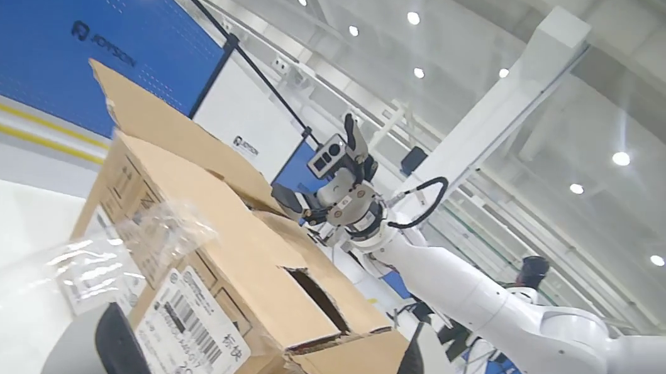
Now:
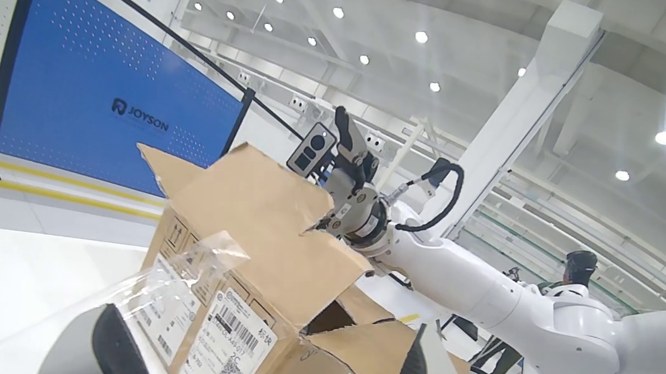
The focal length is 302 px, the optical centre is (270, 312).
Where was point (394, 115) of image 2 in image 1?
[376, 95]
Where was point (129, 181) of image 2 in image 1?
[86, 121]
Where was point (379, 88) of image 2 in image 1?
[365, 64]
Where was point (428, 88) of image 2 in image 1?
[412, 73]
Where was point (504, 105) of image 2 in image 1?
[482, 103]
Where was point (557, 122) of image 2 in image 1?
[528, 128]
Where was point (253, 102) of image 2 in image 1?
[235, 51]
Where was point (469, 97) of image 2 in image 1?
[450, 89]
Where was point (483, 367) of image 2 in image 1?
hidden
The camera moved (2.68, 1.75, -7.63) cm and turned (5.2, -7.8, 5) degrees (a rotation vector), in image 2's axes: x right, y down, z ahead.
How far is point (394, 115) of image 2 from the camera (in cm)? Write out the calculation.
Match in image 1: (376, 95)
Lens distortion: too large to triangulate
Depth by eye: about 671.9 cm
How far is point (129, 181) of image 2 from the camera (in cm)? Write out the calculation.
Match in image 1: (86, 121)
Lens distortion: too large to triangulate
Depth by eye: about 220.7 cm
